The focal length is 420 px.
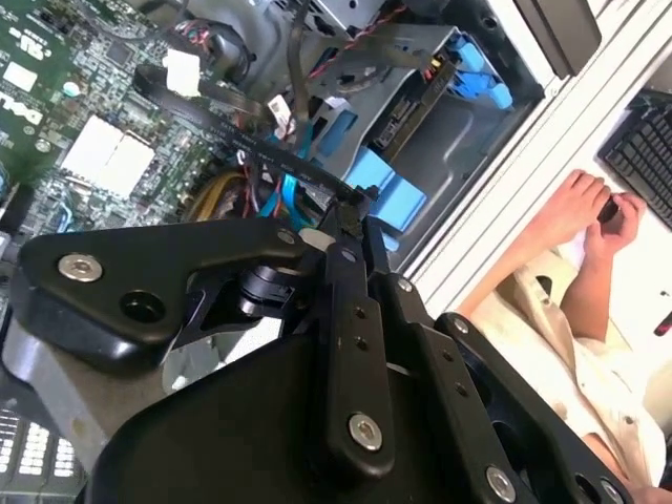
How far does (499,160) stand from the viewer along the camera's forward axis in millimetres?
238

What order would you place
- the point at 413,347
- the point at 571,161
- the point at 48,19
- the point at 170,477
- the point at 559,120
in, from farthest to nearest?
the point at 571,161 > the point at 559,120 > the point at 48,19 > the point at 413,347 > the point at 170,477

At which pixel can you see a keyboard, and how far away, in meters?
(646,158), 0.712 meters

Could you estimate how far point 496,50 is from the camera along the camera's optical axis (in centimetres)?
21.3

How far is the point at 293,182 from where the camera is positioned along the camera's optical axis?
252 mm

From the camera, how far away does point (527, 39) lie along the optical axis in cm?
20.5

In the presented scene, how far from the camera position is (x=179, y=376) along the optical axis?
25.2 centimetres

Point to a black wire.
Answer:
(264, 142)

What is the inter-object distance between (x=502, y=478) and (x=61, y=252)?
0.082 m

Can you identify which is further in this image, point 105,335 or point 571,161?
point 571,161

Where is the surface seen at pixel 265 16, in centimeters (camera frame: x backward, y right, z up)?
(-29.7, -5.1, 17.0)

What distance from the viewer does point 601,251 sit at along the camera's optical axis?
0.756 meters

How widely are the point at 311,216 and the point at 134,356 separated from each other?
212 millimetres

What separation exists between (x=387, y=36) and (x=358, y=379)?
22.9 centimetres

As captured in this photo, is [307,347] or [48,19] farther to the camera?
[48,19]

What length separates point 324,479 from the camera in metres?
0.061

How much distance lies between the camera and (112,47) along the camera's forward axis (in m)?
0.259

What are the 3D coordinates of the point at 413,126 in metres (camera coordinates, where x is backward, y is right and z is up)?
(-0.223, 0.042, 0.067)

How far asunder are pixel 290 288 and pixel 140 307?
0.141ft
